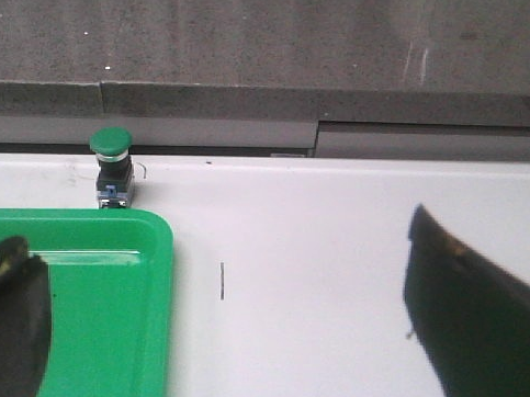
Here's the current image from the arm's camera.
What forward distance along the gripper's pointing direction separates the fingertips from the green button (centimetres)? Number only.
Answer:
35.3
Give me the side offset to the green button, measured from the fingertips. In centimetres, please. Number only. Count right as positive.
Answer:
-9.6
